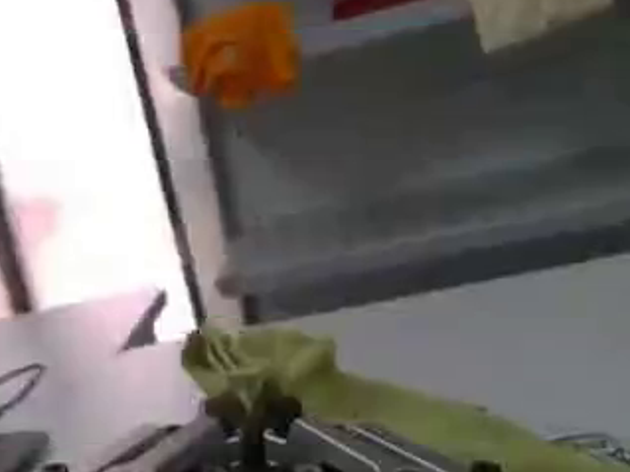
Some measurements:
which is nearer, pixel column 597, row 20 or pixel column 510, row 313 pixel column 510, row 313
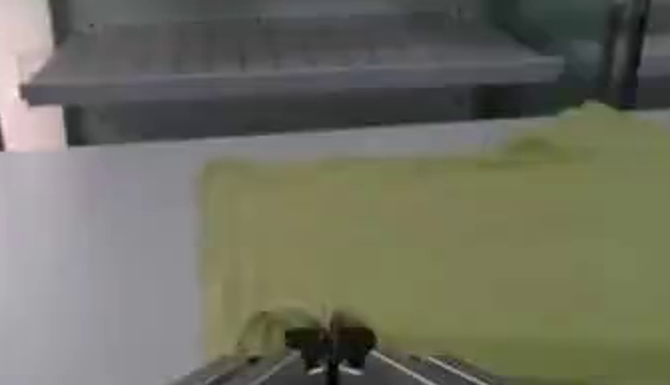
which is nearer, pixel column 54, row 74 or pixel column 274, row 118 pixel column 54, row 74
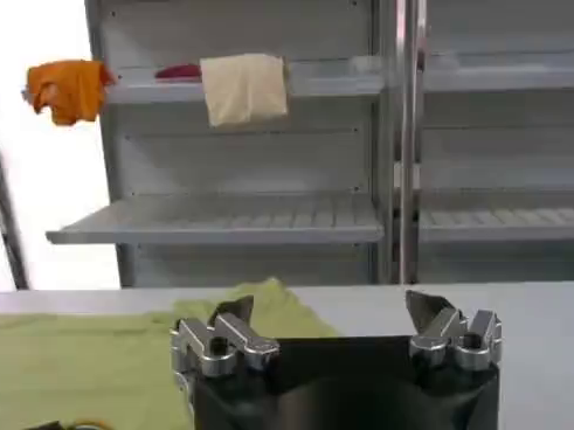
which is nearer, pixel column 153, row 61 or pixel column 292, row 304 pixel column 292, row 304
